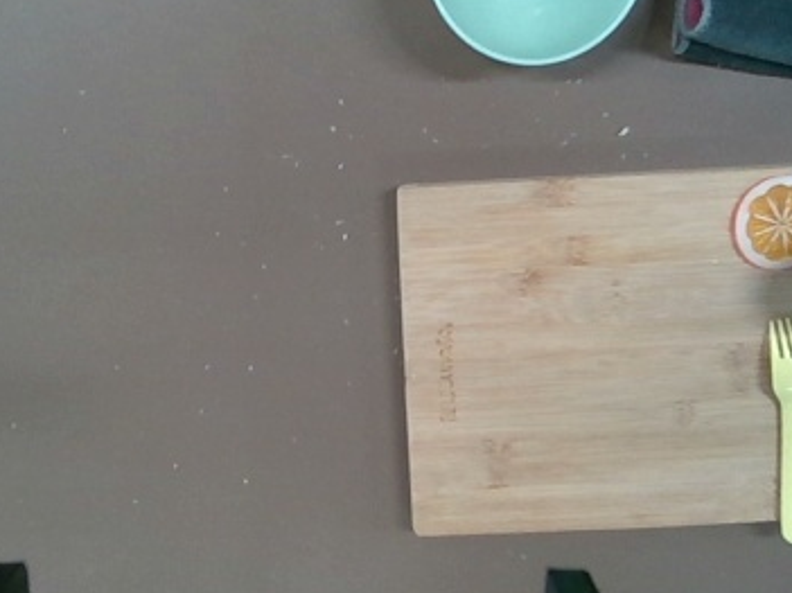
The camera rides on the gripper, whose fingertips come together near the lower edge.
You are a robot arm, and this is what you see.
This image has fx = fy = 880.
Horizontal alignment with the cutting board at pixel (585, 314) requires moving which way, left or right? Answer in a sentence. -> I'd say right.
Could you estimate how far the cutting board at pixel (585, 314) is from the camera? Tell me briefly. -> About 54.9 cm from the camera.
